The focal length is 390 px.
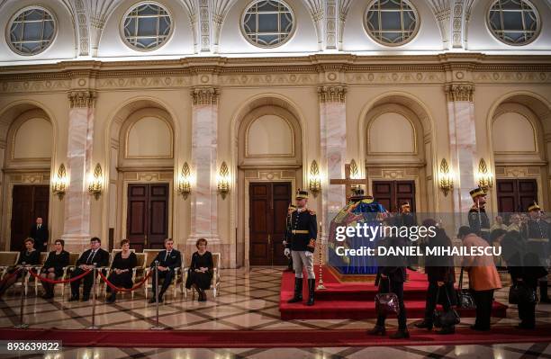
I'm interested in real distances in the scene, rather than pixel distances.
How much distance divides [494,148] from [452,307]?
955 centimetres

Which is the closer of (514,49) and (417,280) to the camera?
(417,280)

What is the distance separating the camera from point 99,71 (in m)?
12.9

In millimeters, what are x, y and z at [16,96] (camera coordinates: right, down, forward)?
(-8848, -2831, 13164)

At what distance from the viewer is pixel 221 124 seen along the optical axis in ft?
41.8

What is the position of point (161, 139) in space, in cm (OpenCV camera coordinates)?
(-399, -142, 1349)

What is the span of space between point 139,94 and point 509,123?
12.6 m

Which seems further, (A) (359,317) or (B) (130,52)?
(B) (130,52)

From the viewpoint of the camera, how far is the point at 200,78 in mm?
12641

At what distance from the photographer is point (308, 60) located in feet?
41.3

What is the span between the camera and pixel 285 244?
30.3ft

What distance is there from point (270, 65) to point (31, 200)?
9557 mm

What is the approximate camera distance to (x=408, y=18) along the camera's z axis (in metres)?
13.3

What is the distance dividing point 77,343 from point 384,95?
11.0 m

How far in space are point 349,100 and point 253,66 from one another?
3369mm

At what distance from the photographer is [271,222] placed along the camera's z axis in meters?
13.2

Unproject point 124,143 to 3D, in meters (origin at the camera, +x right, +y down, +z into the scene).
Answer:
(-5.30, -1.27, 13.55)

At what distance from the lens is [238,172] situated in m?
13.3

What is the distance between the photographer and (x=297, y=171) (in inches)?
523

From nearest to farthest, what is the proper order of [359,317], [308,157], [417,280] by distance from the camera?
[359,317] → [417,280] → [308,157]

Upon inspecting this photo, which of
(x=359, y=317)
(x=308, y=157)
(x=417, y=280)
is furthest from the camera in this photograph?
(x=308, y=157)

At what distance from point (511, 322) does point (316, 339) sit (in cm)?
312

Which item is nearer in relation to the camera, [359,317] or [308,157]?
[359,317]
